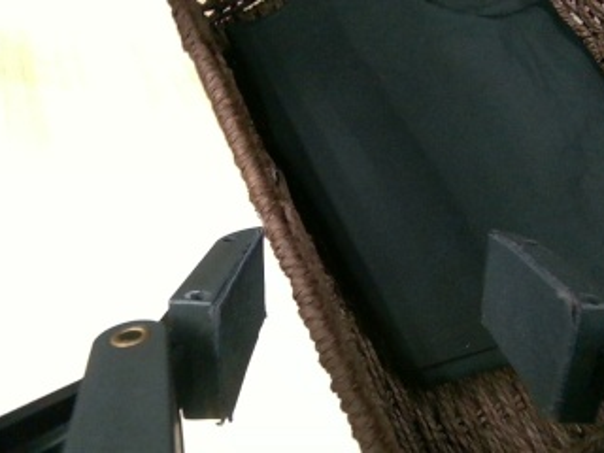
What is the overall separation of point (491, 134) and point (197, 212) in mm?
197

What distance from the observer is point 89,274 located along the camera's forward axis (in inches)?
11.31

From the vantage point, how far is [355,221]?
235 mm

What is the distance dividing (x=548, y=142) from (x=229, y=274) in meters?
0.210

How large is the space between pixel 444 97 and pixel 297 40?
0.112m

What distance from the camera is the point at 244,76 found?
294mm

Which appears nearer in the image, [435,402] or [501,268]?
[501,268]

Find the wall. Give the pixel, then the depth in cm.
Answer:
(255, 161), 15.9 cm

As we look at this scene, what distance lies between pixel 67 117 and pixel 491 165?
32.0 cm

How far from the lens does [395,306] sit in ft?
0.708

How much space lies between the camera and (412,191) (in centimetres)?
22.7

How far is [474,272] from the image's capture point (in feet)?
0.666

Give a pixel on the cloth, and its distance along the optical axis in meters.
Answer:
(461, 142), 0.226 meters

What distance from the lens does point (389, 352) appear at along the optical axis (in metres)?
0.220

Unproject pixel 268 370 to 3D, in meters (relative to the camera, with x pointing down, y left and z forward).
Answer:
(0.086, 0.019, 0.246)

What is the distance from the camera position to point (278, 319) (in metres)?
0.256

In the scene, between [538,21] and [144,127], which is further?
[144,127]

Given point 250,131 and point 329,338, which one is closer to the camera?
point 329,338

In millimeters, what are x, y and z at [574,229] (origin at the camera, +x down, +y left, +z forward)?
(1, -140, 199)
